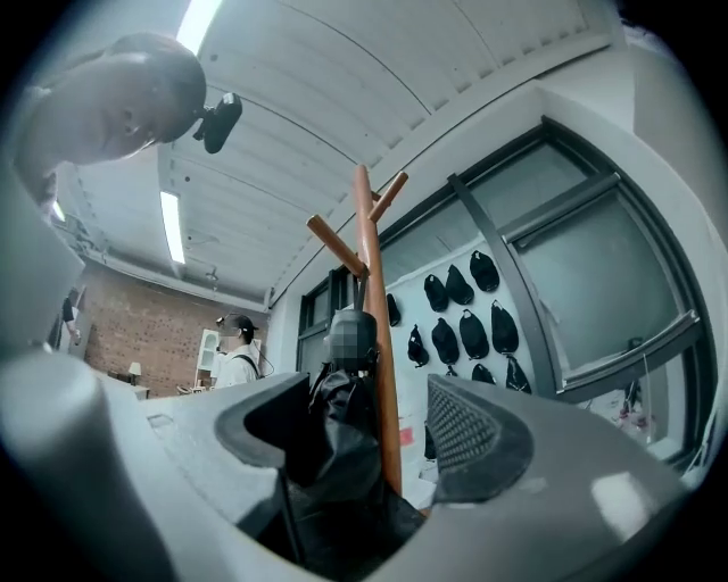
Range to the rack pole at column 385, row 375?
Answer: 16.4 cm
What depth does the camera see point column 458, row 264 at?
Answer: 103.1 cm
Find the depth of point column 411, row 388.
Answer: 104.3 cm
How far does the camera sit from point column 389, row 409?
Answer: 14.8 cm
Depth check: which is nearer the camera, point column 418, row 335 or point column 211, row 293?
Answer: point column 418, row 335
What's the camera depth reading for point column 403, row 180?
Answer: 23.6 cm
